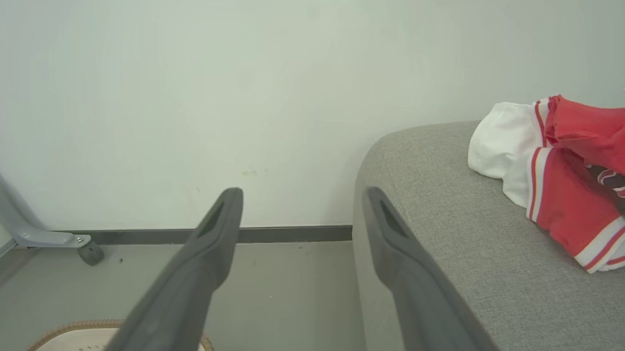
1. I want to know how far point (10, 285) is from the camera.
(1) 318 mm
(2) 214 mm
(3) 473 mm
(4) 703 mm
(4)
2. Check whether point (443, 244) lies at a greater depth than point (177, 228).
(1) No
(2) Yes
(1)
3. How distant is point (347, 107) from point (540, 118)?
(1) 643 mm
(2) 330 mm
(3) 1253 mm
(2)
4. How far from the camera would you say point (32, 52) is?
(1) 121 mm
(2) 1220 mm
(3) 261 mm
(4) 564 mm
(4)
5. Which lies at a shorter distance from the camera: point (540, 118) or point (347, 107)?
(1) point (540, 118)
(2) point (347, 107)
(1)
